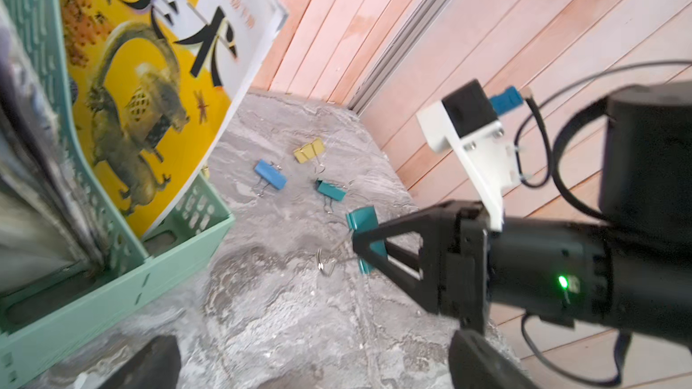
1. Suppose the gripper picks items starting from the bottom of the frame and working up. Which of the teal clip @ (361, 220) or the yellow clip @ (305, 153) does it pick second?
the yellow clip
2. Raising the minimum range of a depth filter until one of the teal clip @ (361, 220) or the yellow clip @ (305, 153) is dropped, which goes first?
the teal clip
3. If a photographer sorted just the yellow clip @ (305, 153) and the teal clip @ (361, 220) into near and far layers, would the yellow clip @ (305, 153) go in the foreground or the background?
the background
